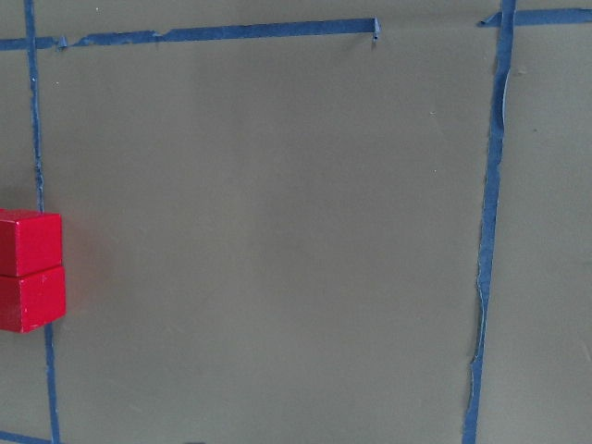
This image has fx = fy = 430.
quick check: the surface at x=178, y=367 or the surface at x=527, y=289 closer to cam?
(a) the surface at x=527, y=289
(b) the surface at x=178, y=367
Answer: a
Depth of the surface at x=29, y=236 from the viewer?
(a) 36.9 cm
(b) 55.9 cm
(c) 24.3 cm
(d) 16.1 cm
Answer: a
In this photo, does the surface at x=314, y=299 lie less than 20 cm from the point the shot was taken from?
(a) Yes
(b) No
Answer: b
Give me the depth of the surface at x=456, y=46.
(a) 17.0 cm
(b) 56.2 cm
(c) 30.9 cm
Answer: c
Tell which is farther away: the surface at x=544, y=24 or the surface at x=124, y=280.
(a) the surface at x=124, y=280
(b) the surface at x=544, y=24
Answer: a
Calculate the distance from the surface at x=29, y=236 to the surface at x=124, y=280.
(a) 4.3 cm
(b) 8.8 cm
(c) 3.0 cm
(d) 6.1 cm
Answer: b
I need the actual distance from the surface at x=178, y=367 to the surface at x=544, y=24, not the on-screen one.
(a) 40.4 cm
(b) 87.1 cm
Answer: a
